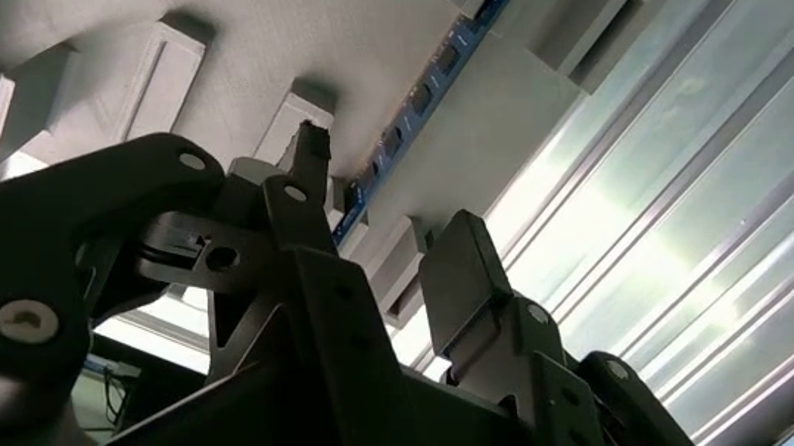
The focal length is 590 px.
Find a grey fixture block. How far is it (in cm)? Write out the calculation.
Position in the image: (177, 43)
Endpoints: (138, 72), (187, 91)
Size in the image = √((187 - 138)² + (91 - 72)²) = 53 px
Real size ≈ 1.7 cm
Depth = focal length × real size / size in the image = 590 × 1.7 / 53 = 18.9 cm
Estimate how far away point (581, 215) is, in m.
0.237
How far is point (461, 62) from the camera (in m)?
0.177
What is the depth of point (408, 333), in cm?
27.1
